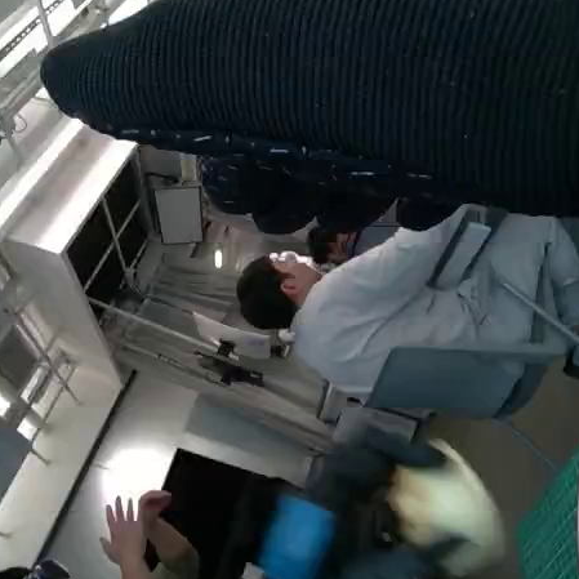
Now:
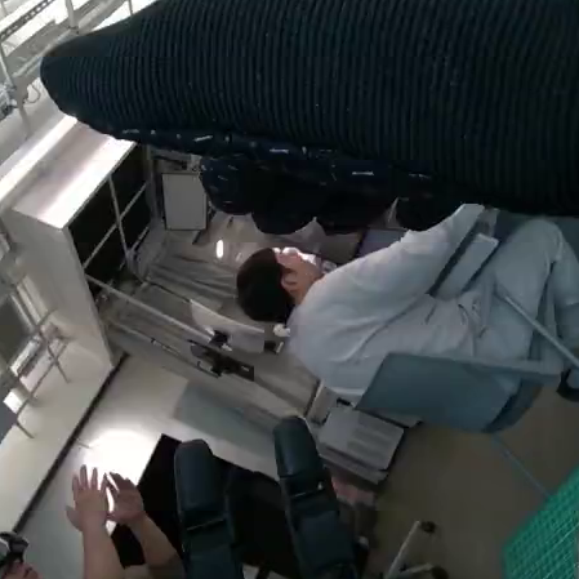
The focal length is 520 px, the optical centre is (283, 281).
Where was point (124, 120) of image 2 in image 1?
on the gripper
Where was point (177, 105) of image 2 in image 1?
on the gripper
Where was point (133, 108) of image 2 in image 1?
on the gripper
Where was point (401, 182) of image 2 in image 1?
on the gripper
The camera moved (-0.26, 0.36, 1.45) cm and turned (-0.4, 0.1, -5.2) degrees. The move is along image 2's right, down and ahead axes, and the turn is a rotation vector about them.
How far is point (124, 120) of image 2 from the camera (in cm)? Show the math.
In image 1: it moves with the camera, so can't triangulate
Depth ~ 8.7 cm
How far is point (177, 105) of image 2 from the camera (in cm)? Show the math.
In image 1: it moves with the camera, so can't triangulate
Depth ~ 8.2 cm
